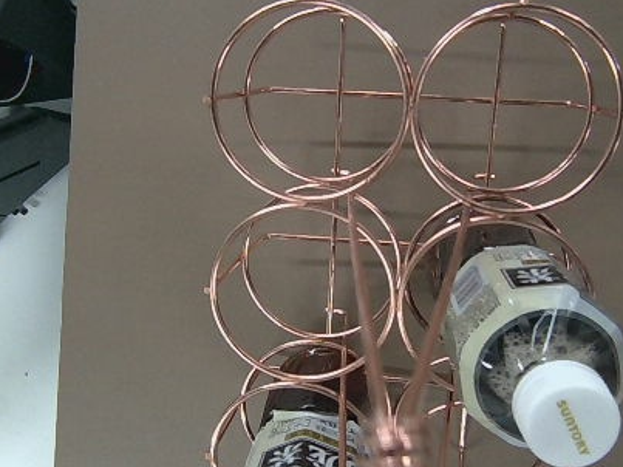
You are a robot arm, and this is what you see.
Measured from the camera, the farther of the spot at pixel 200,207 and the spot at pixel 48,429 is the spot at pixel 48,429.
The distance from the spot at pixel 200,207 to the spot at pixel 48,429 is 26.7 cm.
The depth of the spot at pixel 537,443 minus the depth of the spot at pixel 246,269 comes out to -21.8 cm.
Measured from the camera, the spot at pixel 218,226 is 47.4 cm away.
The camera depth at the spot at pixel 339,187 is 45.2 cm.
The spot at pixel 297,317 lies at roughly 46.5 cm from the camera.
